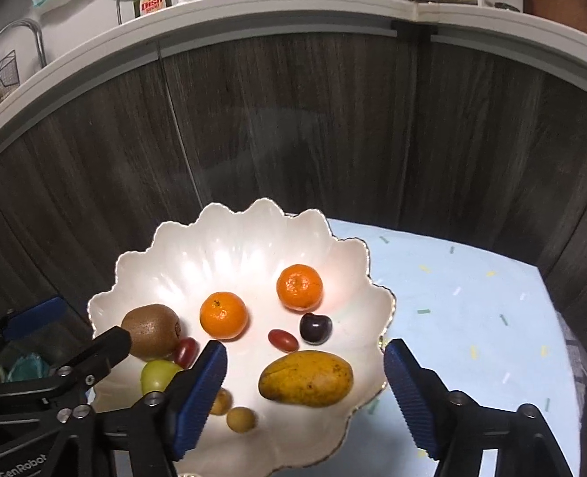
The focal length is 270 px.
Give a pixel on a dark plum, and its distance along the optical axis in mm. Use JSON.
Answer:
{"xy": [315, 328], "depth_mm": 231}

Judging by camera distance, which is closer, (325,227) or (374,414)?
(374,414)

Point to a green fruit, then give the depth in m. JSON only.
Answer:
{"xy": [158, 375], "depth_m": 0.179}

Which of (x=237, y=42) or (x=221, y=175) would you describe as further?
(x=221, y=175)

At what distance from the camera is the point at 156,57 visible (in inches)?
11.62

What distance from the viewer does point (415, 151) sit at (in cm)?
53.1

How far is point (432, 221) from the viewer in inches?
21.35

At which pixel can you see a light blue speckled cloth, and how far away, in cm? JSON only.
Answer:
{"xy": [469, 320], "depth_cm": 24.1}

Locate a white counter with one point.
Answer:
[301,14]

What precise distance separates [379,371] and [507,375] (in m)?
0.162

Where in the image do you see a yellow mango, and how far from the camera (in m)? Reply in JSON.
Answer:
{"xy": [306, 377], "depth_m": 0.176}

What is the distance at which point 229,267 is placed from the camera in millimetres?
312

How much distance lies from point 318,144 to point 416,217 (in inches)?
11.63

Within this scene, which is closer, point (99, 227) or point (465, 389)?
point (465, 389)

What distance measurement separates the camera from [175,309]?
0.282 m

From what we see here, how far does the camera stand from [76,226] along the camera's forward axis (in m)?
0.390

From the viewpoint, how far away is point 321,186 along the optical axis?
539 mm

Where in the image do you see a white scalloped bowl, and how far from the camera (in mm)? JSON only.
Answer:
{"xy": [221, 249], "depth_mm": 313}

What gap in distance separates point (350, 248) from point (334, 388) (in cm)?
12.9

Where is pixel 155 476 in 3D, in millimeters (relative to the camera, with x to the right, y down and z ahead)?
(-34, 54, 39)

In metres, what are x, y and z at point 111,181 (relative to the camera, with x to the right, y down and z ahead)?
(-0.303, -0.105, 0.378)

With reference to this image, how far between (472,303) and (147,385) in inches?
13.21

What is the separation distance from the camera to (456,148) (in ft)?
1.352
